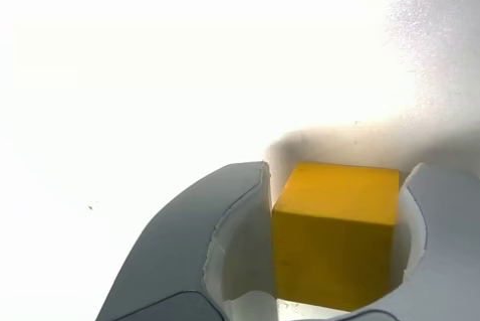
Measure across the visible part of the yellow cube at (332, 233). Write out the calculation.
Real span ≈ 5.4 cm
Edges: (326, 307), (339, 165)
Span in pixels = sqrt((339 - 326)^2 + (307 - 165)^2) = 143 px
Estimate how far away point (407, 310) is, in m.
0.06
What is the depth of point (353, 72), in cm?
13.8
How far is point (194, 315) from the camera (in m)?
0.07
